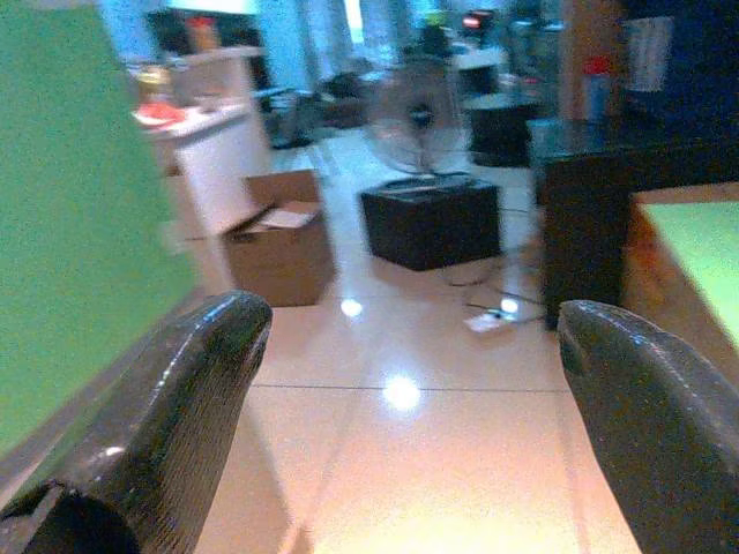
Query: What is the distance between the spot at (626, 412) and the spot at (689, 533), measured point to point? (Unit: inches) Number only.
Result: 0.7
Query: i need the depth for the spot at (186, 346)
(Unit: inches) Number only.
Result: 2.9
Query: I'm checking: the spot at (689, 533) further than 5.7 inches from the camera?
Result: no
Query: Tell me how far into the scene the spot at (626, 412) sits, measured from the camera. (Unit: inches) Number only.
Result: 3.1
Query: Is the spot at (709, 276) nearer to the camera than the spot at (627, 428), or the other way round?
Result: spot at (627, 428)
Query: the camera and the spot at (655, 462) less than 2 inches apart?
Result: no
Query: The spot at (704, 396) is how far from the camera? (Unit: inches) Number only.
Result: 2.5
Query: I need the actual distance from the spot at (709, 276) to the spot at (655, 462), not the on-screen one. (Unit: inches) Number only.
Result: 24.2
